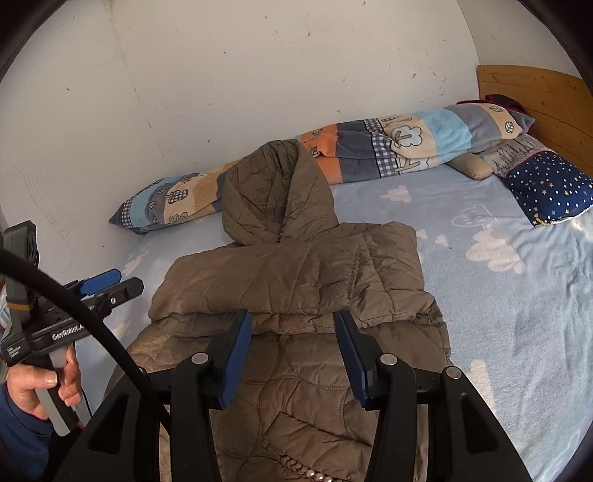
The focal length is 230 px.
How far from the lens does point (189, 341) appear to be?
12.49 inches

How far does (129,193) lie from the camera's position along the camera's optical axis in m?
0.97

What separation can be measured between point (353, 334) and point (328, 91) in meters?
1.15

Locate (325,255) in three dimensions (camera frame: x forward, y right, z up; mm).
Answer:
(309, 45, -1)

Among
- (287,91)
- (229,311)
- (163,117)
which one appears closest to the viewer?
(229,311)

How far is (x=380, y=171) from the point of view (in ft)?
2.10

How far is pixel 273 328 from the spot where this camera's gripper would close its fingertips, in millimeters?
169

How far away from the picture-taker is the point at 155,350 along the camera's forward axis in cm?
31.6

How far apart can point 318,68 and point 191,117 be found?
0.75m

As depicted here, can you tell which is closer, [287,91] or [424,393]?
[424,393]

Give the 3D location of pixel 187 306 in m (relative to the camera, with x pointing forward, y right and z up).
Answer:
(0.336, -0.170, -0.084)

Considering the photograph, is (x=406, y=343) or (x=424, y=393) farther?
(x=406, y=343)

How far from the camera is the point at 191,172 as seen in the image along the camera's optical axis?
4.162ft

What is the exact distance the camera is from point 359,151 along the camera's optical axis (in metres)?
0.63

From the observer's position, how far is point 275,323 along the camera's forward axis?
28.7 cm

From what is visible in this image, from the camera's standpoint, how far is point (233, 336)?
91 mm

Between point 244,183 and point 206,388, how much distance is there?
57.0 centimetres

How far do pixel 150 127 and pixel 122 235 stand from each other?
749mm

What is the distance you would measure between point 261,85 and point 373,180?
30.69 inches

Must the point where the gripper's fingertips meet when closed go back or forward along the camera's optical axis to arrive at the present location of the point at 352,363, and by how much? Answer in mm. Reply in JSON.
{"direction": "back", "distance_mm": 48}

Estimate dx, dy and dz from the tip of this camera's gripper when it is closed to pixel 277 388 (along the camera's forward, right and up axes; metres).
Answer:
(0.096, -0.018, -0.113)

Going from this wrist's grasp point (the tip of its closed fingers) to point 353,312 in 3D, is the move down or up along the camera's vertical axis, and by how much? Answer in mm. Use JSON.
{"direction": "down", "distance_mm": 32}

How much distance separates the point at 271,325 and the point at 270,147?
1.524 feet

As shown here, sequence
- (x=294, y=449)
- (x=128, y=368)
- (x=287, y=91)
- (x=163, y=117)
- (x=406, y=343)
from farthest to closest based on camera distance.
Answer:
(x=163, y=117), (x=287, y=91), (x=406, y=343), (x=294, y=449), (x=128, y=368)

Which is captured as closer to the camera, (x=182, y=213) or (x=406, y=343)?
(x=406, y=343)

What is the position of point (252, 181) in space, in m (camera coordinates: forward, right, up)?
(0.578, -0.106, 0.195)

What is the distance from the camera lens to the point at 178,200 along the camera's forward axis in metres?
0.84
